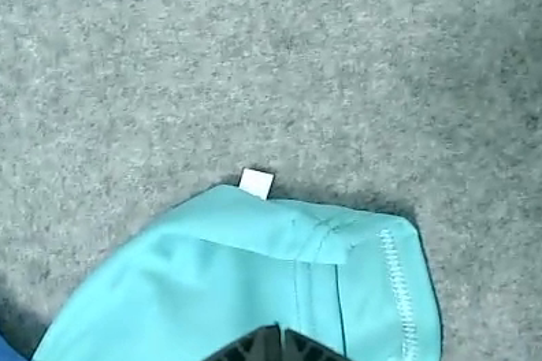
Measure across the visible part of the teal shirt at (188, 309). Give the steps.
Real size ~ 15.4 cm
Endpoints: (53, 323), (431, 286)
Size in pixels = sqrt((431 - 53)**2 + (323 - 286)**2) = 380 px
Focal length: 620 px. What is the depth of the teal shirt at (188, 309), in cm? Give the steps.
Distance from the camera = focal length * real size / size in pixels = 620 * 15.4 / 380 = 25.1 cm
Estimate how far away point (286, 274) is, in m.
0.243
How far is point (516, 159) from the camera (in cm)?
23.3
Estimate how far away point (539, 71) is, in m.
0.227
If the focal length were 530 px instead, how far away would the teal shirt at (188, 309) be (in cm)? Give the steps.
Distance from the camera = focal length * real size / size in pixels = 530 * 15.4 / 380 = 21.5 cm
